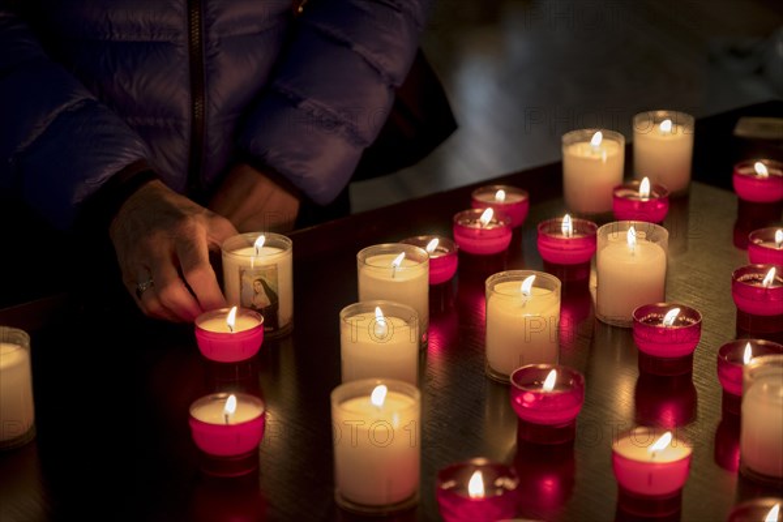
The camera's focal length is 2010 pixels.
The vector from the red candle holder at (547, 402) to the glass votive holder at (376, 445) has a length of 0.14m.
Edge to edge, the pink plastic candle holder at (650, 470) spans 0.05m.
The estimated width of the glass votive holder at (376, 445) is 0.05m.
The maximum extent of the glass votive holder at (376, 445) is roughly 0.08m.
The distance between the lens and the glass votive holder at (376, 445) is 1.24m.
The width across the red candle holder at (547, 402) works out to 0.05m.
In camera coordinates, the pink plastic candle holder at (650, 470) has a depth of 1.23m.
